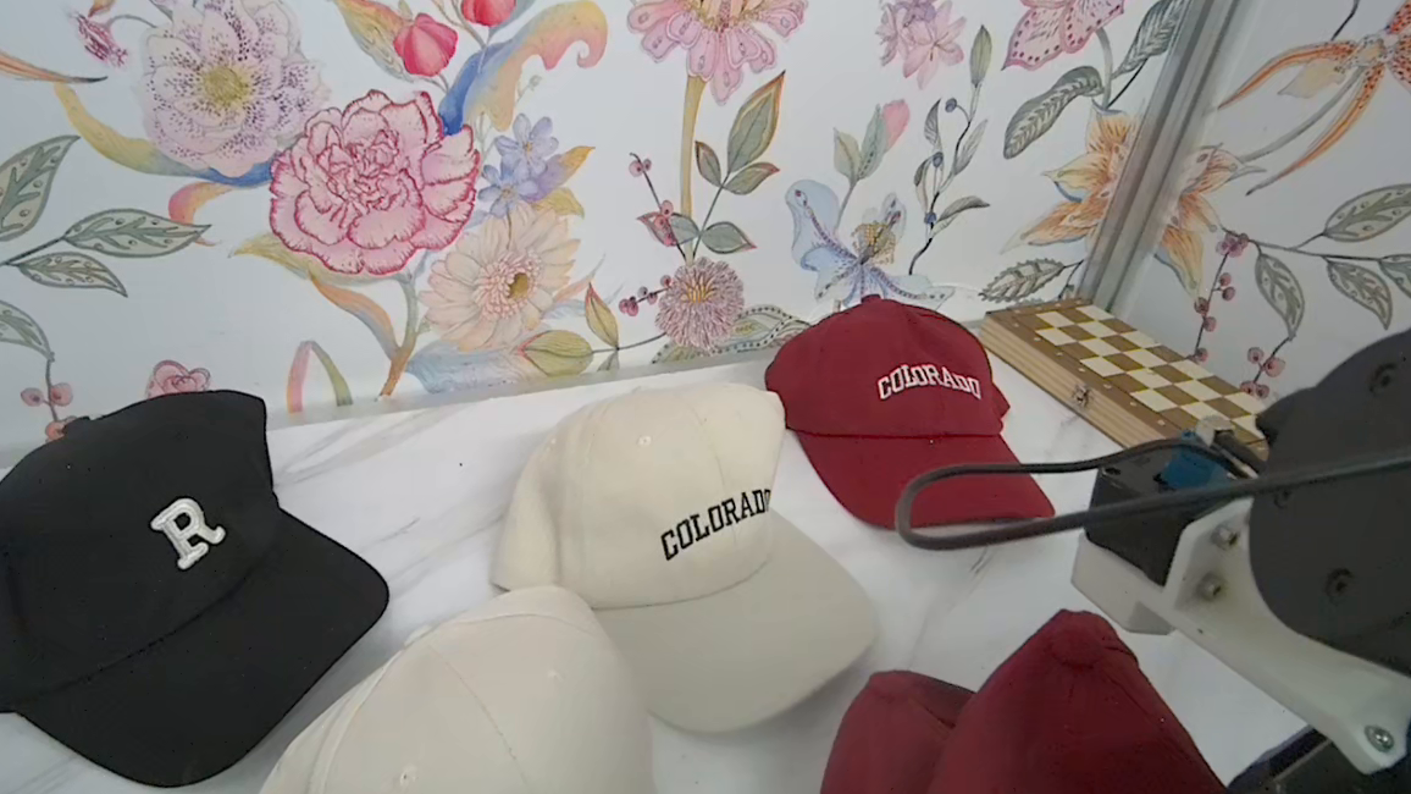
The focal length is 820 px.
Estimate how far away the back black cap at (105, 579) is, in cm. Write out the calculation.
True span ≈ 19.7 cm
Opposite edges: (3, 479), (264, 734)
Apparent span = √((264 − 3)² + (734 − 479)²) = 365 px
Distance = focal length × true span / apparent span = 820 × 19.7 / 365 = 44.3 cm
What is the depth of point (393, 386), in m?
0.700
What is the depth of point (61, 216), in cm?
56.1
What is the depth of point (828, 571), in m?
0.524
